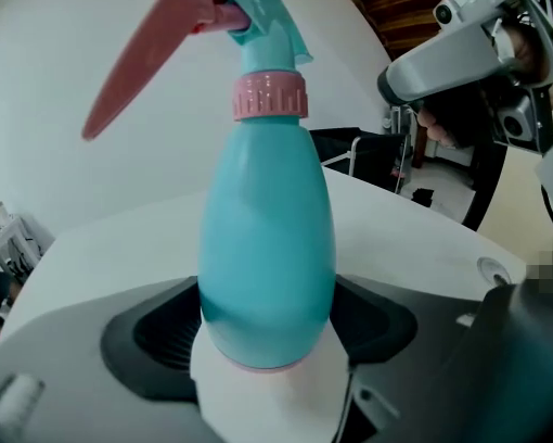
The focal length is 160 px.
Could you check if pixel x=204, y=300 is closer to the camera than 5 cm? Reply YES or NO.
NO

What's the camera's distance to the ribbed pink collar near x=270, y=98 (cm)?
5.2 cm

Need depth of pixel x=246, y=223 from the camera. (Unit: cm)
5.9 cm

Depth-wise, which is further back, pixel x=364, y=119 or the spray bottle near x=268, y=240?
Pixel x=364, y=119

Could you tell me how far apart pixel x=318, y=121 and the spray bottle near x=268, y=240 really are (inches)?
55.1 in

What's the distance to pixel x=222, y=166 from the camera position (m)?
0.061 m

